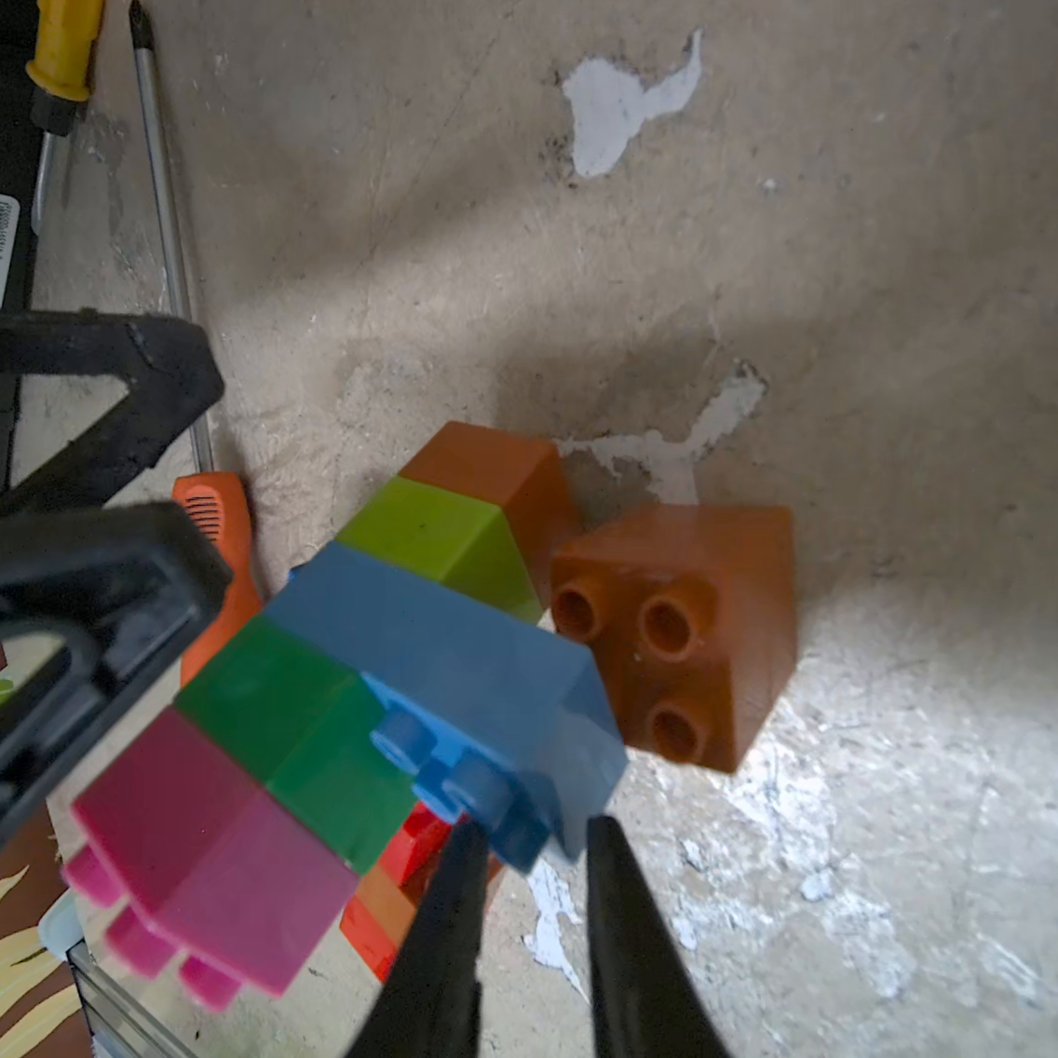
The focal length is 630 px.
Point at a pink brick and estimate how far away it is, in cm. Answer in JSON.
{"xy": [233, 881], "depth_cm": 8.6}
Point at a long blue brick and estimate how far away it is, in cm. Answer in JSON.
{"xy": [500, 722], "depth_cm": 8.8}
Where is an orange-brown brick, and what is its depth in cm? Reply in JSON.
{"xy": [674, 586], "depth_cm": 9.2}
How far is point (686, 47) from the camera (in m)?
0.117
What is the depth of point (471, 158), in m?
0.149
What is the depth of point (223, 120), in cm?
20.1
